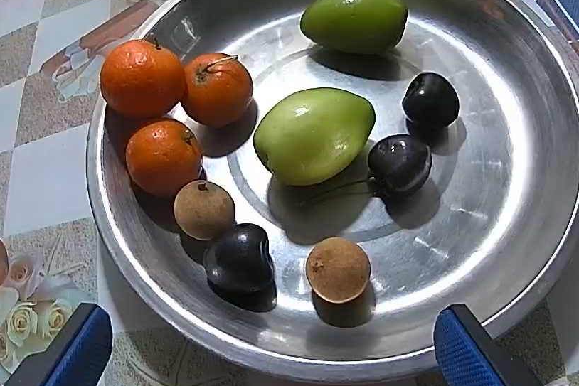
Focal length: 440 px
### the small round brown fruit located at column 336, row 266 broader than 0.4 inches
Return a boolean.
true

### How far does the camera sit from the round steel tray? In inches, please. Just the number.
6.8

